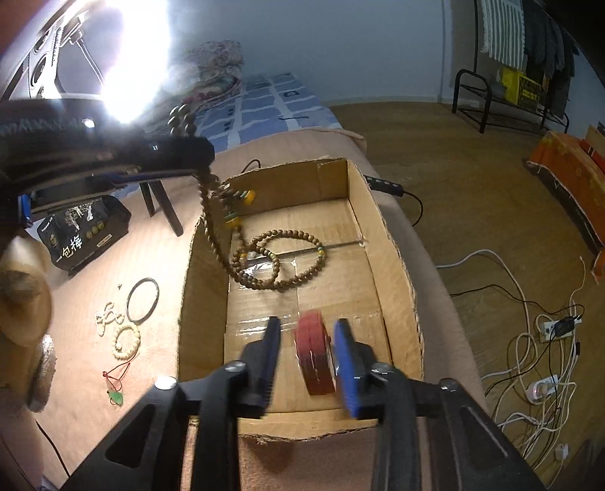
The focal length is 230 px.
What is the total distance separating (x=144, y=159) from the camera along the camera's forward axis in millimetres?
70

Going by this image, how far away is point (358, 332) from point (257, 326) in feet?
0.313

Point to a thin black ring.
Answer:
(143, 295)

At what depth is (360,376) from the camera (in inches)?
2.78

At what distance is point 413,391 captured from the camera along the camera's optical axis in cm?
6.1

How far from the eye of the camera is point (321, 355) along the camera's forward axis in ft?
0.328

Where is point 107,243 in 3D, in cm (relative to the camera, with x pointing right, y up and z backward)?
(-40.5, 3.9, -35.0)

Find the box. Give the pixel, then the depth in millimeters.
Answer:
[397, 264], 167 millimeters

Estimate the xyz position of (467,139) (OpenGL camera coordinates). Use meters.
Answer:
(0.933, 0.706, -0.946)

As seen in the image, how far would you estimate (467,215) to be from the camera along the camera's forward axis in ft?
2.152

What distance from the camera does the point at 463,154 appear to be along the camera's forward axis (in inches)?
34.07

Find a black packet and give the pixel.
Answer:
(83,230)

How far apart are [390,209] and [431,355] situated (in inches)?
7.79

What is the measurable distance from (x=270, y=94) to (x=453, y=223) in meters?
0.844

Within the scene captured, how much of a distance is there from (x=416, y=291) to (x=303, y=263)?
12.6cm

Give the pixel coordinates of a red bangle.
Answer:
[316, 355]

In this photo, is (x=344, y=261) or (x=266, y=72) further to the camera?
(x=266, y=72)

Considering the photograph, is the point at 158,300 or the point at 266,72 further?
the point at 266,72

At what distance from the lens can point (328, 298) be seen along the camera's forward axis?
221 millimetres

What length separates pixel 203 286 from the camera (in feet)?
0.685

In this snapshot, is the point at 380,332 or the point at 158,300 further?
the point at 158,300
